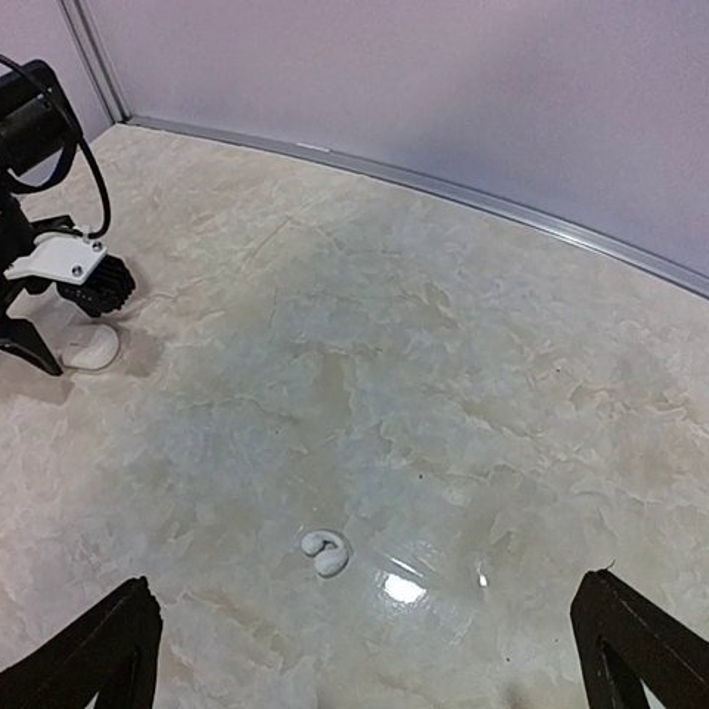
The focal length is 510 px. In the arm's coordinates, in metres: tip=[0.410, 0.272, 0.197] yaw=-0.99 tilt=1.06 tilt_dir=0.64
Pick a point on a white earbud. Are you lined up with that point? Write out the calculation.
White earbud: at (321, 545)
Going straight down, the gripper lands at: (404, 647)
Offset right in the picture ≈ -0.047 m
Offset up in the picture ≈ 0.062 m
Picture right, in the arm's axes = (cos(yaw), sin(yaw)) = (cos(-0.99), sin(-0.99)) = (0.549, -0.836)
Picture up, in the arm's axes = (-sin(yaw), cos(yaw)) = (0.836, 0.549)
Move = offset right * picture right + offset up * picture up = -0.047 * (0.549, -0.836) + 0.062 * (0.836, 0.549) = (0.026, 0.073) m
New position = tip + move = (0.410, 0.272) + (0.026, 0.073) = (0.436, 0.345) m
Distance to move = sqrt(0.026^2 + 0.073^2) = 0.077 m
Lined up (within 0.02 m)? 0.077 >= 0.02, so no
